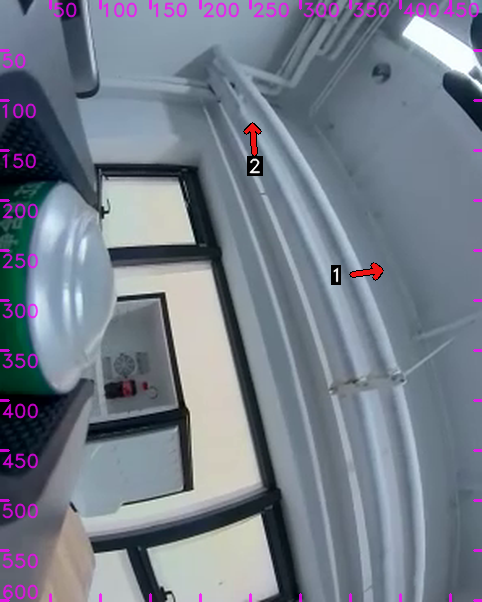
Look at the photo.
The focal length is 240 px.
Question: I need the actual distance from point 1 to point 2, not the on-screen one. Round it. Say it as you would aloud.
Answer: Five feet.

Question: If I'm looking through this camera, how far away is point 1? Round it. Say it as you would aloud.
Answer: Six feet.

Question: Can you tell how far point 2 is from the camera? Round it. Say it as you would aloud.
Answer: Five feet.

